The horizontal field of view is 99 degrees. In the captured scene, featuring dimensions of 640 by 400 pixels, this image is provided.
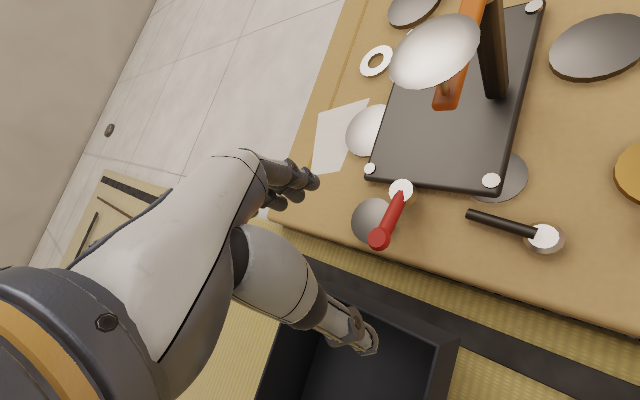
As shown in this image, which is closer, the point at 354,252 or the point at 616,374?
the point at 616,374

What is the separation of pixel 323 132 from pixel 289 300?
1.265ft

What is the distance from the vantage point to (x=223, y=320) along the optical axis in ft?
0.280

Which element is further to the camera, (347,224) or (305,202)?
(305,202)

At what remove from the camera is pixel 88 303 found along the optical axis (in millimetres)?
56

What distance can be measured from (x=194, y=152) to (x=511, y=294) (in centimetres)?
84.6

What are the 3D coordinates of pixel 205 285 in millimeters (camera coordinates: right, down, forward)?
(-31, 24, 76)

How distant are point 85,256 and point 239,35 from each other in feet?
3.423

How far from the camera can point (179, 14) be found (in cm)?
144.6

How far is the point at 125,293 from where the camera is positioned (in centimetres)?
6.4

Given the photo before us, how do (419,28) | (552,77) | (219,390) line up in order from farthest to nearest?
(219,390) > (552,77) > (419,28)

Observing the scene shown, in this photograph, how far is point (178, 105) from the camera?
1044 millimetres

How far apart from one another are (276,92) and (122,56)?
1.758 metres

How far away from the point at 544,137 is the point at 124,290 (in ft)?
1.163

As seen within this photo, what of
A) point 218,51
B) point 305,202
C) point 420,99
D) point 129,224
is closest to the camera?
point 129,224

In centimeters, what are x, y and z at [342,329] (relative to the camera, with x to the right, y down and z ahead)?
(1.1, 6.4, 13.5)

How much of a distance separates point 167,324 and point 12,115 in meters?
2.209

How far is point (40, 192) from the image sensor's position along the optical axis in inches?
63.54

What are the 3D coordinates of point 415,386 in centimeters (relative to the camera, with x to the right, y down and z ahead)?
(9.3, 18.2, 27.0)

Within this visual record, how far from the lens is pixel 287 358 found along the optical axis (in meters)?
0.301

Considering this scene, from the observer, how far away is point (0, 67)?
1.429m

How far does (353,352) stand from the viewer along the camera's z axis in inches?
12.37

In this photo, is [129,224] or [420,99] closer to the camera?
[129,224]
